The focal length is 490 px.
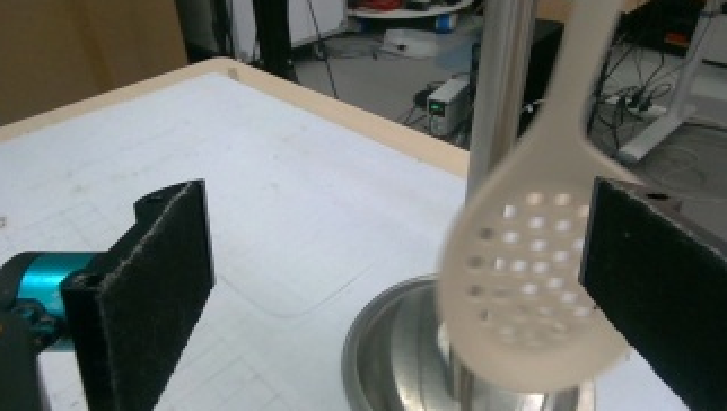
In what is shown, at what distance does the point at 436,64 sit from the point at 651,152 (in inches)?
42.61

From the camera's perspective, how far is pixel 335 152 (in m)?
0.510

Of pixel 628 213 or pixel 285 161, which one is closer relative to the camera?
pixel 628 213

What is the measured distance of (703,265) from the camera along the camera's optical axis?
0.071 metres

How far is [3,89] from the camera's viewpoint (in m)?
1.702

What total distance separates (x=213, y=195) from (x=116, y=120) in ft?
0.778

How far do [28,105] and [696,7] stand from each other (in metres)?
2.761

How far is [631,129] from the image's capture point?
1772 millimetres

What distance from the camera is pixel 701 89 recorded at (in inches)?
79.95

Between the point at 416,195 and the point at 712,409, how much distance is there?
372mm

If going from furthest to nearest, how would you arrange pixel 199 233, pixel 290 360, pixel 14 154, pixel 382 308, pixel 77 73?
pixel 77 73
pixel 14 154
pixel 382 308
pixel 290 360
pixel 199 233

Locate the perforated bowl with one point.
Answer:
[522, 292]

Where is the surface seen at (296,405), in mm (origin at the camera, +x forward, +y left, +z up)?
(279, 38, -113)

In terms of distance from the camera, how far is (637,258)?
87mm

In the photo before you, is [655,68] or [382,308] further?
[655,68]

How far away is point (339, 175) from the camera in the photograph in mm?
474

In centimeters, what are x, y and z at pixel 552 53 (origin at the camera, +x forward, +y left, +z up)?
(165.9, -63.5, 51.5)

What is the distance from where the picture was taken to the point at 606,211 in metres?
0.098
